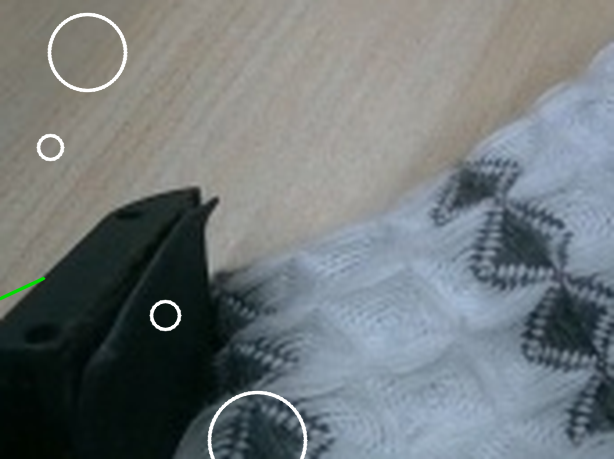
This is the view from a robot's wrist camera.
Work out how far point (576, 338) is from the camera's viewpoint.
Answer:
7.0 cm
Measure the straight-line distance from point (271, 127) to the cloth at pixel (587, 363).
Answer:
6.4 cm
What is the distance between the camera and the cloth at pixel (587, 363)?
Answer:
7.0 cm
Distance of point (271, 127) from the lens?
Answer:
11.8 cm
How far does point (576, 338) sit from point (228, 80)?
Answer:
7.2 cm
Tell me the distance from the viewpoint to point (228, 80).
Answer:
12.2 cm
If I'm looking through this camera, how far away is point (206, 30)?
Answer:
12.7 cm
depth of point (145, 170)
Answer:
11.6 cm
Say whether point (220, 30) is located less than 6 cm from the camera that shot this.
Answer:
No
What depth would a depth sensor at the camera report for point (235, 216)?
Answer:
11.2 cm
